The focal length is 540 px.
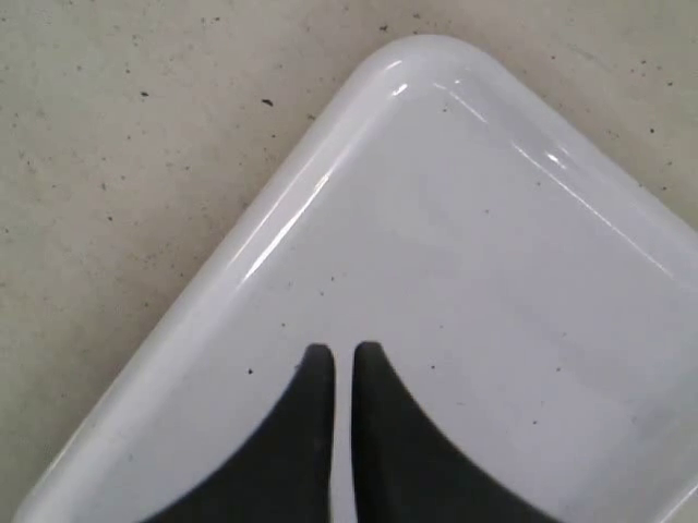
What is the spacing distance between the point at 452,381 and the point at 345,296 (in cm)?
5.3

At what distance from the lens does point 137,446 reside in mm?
207

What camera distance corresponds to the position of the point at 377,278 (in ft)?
0.653

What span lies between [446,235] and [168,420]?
12.6 centimetres

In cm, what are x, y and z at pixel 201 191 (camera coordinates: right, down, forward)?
(-5.3, -1.7, 19.4)

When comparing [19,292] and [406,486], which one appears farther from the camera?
[19,292]

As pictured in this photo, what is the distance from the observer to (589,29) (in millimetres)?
188

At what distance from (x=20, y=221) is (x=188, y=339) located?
0.239 feet

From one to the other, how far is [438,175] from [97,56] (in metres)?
0.126

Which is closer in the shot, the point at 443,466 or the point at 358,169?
the point at 443,466

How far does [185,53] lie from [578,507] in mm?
226

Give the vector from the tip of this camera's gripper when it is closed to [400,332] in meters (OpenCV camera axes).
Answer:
(0.021, 0.004, 0.082)

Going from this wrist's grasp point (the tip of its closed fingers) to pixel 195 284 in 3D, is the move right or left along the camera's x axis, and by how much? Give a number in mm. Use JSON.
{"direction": "left", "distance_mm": 55}

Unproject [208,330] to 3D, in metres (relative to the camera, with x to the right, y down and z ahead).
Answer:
(-0.051, 0.034, 0.199)

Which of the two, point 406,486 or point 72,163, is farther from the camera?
point 72,163

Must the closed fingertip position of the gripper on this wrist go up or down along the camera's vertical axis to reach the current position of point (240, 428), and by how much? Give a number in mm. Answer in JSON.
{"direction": "down", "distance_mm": 41}

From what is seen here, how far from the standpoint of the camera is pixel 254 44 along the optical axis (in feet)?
0.613

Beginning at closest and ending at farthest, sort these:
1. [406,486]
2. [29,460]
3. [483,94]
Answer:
[406,486], [483,94], [29,460]

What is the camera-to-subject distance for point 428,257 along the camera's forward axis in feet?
0.650

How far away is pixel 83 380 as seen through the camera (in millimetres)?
204

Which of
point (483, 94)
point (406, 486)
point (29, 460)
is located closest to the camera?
point (406, 486)

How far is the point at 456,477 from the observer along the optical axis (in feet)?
0.225

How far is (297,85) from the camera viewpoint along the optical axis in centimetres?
18.9

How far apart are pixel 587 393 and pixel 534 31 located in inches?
5.33

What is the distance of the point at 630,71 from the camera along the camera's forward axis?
0.624ft

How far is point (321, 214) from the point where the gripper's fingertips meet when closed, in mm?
84

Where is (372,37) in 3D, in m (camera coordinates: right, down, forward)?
(0.009, -0.069, 0.187)
